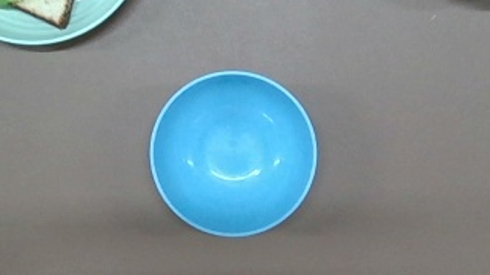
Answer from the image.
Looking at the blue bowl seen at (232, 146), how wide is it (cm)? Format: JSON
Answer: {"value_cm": 13.8}
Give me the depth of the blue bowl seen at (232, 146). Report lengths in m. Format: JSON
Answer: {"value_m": 0.531}
